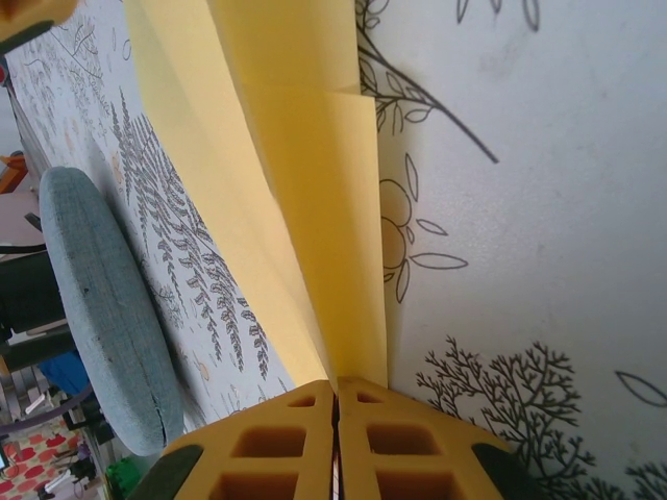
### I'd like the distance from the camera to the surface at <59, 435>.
3.013 m

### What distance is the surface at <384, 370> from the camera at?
0.082 m

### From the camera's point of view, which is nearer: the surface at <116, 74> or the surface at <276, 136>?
the surface at <276, 136>

